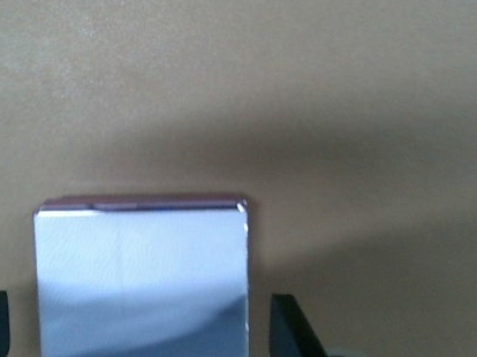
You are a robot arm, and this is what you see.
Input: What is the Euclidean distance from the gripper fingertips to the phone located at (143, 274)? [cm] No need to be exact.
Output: 2 centimeters
